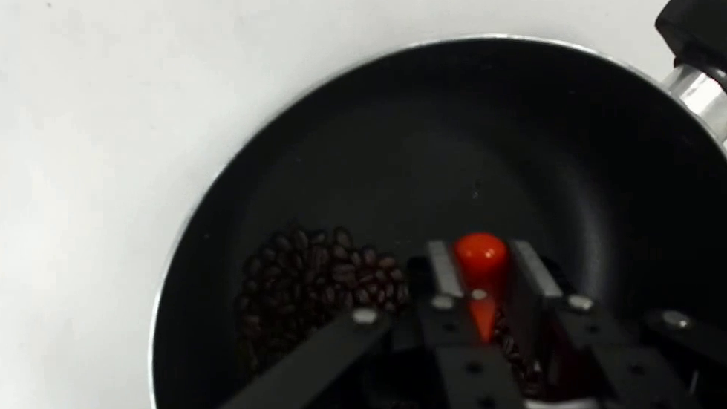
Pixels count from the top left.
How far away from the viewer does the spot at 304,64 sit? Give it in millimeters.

about 280 mm

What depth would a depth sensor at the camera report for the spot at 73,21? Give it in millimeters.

about 266 mm

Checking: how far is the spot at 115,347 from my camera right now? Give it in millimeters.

about 301 mm

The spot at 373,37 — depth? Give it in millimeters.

about 282 mm

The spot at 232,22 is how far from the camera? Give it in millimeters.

about 273 mm

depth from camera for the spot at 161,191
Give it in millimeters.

about 286 mm

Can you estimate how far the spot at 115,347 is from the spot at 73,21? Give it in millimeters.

about 170 mm

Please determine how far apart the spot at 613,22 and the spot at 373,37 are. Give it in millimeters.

about 130 mm

